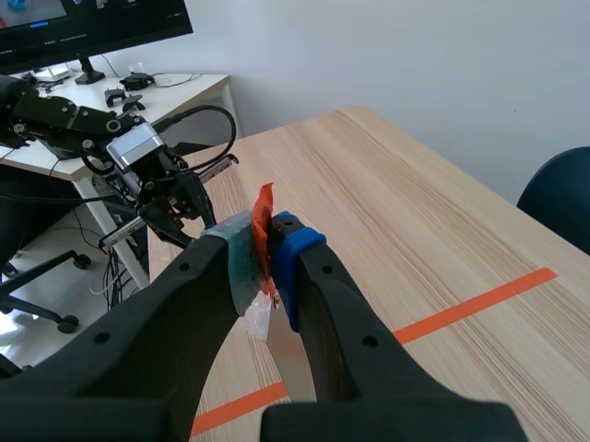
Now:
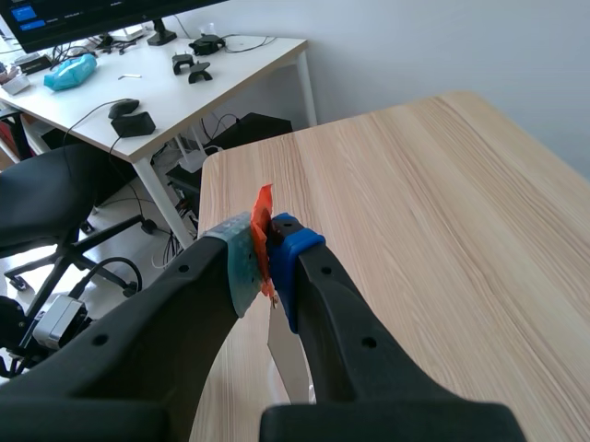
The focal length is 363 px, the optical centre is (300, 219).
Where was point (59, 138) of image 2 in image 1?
out of view
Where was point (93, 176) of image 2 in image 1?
[22, 209]
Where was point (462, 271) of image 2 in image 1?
[360, 222]
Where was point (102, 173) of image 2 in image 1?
[32, 207]
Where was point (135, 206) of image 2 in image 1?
[65, 244]
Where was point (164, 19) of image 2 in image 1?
[92, 60]
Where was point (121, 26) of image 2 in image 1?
[55, 63]
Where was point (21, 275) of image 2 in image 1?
out of view
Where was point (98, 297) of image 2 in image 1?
[27, 339]
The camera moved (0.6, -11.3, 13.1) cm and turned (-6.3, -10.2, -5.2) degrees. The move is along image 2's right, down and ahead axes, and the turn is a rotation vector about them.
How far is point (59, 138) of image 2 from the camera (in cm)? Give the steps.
Same point in image 1: out of view, so can't triangulate
Depth ≈ 180.9 cm
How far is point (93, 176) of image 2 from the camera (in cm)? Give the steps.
Same point in image 1: (22, 209)
Lens distortion: small
Corrected for the turn = (22, 209) rotated by (6.3, 10.2, 5.2) degrees = (114, 152)
Parallax in y = 152 - 176 = -24 px
Pixels from centre = 152 - 219 = -67 px
Depth = (focal length × move down - pixels from centre × move ahead) / parallax = (363 × (-11.3) - (-67) × 13.1) / (-24) = (-4101.9 - (-877.7)) / (-24) = -3224.2 / (-24) = 134.3 cm
